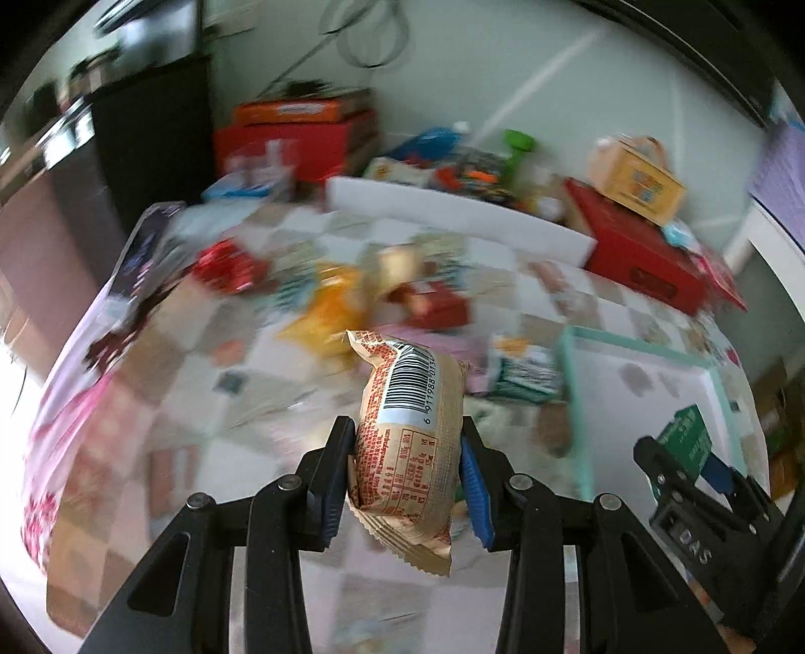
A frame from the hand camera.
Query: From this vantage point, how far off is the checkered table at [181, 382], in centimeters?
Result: About 22.0 centimeters from the camera.
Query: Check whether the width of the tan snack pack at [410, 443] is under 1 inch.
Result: no
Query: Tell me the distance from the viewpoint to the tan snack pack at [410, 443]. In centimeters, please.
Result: 9.4 centimeters.
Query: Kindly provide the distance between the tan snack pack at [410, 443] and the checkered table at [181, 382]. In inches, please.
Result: My estimate is 9.1 inches.
